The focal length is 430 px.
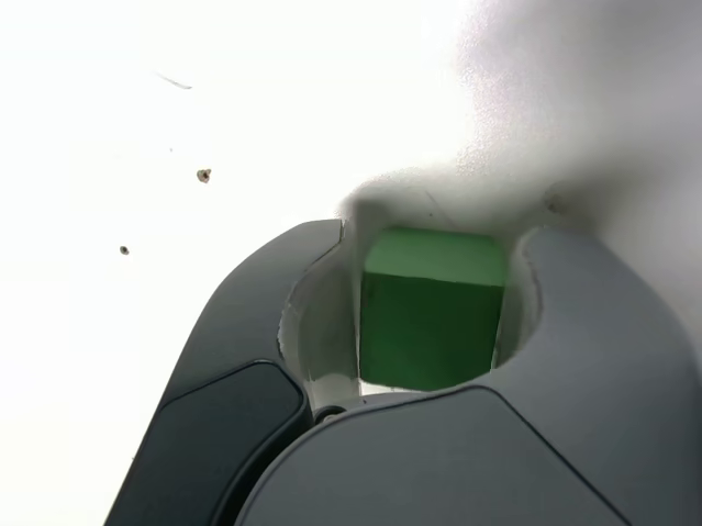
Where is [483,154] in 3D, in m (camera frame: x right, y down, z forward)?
(0.043, -0.035, 0.138)

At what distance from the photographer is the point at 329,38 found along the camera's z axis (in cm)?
13.5

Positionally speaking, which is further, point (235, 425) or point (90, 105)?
point (90, 105)

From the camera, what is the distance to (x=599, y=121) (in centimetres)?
12.6

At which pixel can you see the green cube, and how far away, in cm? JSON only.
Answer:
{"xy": [430, 314], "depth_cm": 11.8}

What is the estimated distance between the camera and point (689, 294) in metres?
0.140

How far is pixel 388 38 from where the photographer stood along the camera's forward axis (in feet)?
0.430

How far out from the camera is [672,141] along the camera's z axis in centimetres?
12.4

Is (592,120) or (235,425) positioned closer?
(235,425)

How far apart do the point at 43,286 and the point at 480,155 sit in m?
0.213

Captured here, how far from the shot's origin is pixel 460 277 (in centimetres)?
11.6

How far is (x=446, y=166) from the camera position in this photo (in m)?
0.142

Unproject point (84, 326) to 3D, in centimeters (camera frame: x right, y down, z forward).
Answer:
(-13.6, 3.2, 21.5)

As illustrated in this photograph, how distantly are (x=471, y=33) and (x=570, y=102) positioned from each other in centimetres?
3.6

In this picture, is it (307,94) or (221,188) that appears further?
(221,188)

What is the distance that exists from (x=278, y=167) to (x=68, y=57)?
9.0 centimetres

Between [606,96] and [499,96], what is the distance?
0.030 metres

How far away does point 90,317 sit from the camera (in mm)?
212
